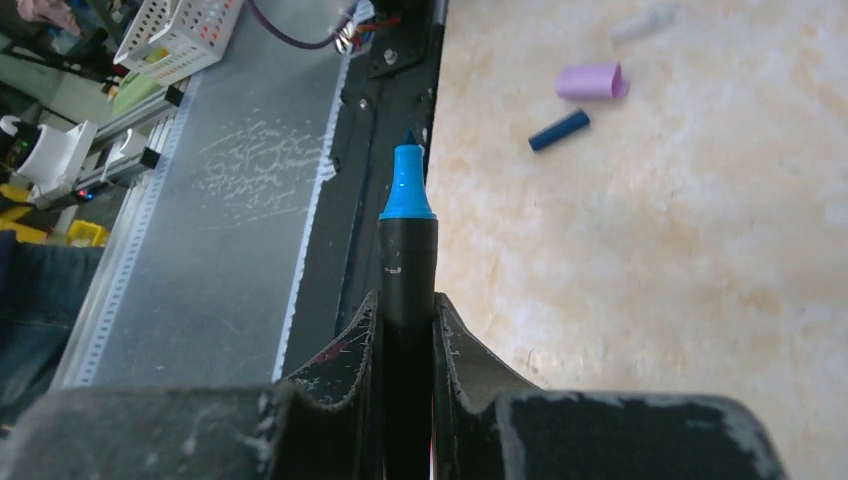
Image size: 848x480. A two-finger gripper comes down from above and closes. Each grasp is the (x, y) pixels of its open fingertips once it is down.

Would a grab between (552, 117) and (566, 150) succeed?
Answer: Yes

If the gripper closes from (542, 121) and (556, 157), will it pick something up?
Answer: Yes

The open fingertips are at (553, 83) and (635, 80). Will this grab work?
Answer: Yes

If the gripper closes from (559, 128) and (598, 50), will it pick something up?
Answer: Yes

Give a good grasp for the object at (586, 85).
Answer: [[543, 85], [647, 82]]

